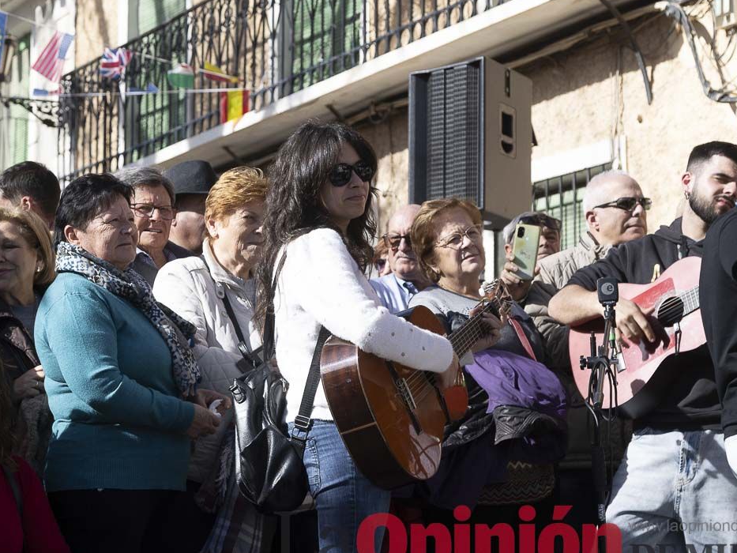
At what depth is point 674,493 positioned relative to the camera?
5299 millimetres

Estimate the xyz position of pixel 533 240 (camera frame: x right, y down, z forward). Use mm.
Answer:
(752, -164, 6091)

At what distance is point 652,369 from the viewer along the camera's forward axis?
5417 mm

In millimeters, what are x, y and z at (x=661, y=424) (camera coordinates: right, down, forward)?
(1179, 596, 5387)

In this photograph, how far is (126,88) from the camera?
16185 millimetres

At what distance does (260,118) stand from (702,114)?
534 centimetres

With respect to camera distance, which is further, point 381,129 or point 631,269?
point 381,129

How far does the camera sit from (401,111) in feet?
41.6

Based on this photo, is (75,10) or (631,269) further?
(75,10)

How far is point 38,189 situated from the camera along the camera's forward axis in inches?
252

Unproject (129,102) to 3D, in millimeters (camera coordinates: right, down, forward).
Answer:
(-2988, -2182, 16701)

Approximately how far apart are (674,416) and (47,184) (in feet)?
10.3

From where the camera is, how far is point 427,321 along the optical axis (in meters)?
4.72

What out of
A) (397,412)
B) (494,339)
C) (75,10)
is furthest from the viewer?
(75,10)

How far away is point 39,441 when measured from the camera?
5.08 m

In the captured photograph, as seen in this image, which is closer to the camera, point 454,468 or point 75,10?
point 454,468

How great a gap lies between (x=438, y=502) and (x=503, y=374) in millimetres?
615

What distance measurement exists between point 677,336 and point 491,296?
77 cm

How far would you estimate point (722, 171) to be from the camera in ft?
19.0

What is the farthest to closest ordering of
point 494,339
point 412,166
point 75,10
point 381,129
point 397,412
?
point 75,10, point 381,129, point 412,166, point 494,339, point 397,412

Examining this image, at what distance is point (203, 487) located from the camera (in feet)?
16.4

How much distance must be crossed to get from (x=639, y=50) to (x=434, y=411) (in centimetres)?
620

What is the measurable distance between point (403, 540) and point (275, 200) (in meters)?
1.73
